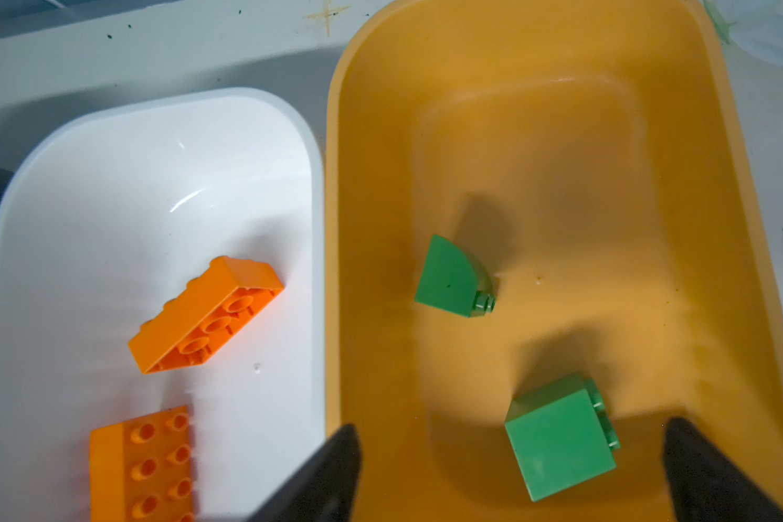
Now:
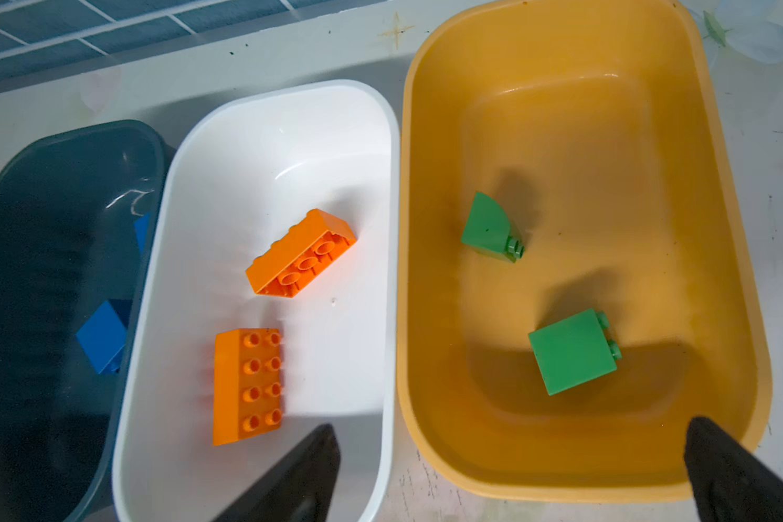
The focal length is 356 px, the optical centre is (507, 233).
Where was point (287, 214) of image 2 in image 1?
[189, 255]
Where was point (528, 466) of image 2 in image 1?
out of view
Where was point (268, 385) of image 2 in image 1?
[172, 484]
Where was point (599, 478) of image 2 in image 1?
out of view
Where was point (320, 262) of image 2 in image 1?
[238, 318]
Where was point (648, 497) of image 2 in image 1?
out of view
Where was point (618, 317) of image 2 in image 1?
[611, 381]
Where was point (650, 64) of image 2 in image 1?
[646, 67]
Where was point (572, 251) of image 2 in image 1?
[554, 299]
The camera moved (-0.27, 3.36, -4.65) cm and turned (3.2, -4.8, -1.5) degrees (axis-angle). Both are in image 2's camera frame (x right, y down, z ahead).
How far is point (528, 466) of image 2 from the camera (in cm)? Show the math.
Same point in image 1: out of view, so can't triangulate
Depth by eye: about 17.0 cm
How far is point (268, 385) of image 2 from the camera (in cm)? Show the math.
Same point in image 1: (172, 484)
Lens distortion: small, but non-square pixels can throw off triangulation
Depth by eye: about 23.9 cm
